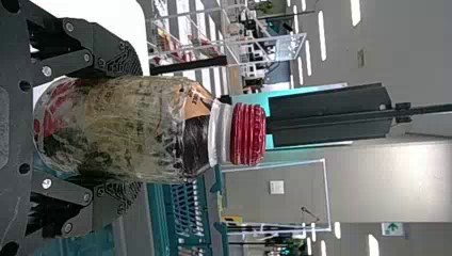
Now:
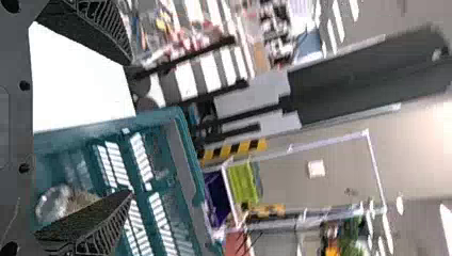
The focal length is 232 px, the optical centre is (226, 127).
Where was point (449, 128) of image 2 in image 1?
[384, 166]
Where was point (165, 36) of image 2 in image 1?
[163, 45]
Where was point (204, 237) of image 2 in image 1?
[216, 218]
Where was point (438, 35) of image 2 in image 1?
[385, 90]
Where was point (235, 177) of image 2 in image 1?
hidden
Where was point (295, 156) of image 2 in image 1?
[260, 173]
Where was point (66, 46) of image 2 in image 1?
hidden
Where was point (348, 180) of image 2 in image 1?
[302, 199]
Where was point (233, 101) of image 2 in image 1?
hidden
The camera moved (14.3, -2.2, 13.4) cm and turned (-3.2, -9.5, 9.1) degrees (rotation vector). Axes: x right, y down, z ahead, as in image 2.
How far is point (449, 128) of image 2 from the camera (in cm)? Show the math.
Match in image 1: (384, 166)
Lens distortion: small
With the camera's turn undone = (384, 166) rotated by (3.2, 9.5, -9.1) degrees = (451, 125)
Parallax in y = 125 - 128 = -3 px, too small to triangulate
Estimated depth: about 163.6 cm
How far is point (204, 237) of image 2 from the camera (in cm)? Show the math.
Match in image 1: (216, 218)
Lens distortion: small
With the camera's turn undone = (216, 218) rotated by (3.2, 9.5, -9.1) degrees = (268, 202)
Parallax in x = 268 - 204 = 64 px
Pixels from centre = 268 - 226 = 42 px
Depth = (focal length * move right - pixels from centre * move ahead) / parallax = (232 * 14.3 - 42 * 13.4) / 64 = (3317.6 - 562.8) / 64 = 2754.8 / 64 = 43.0 cm
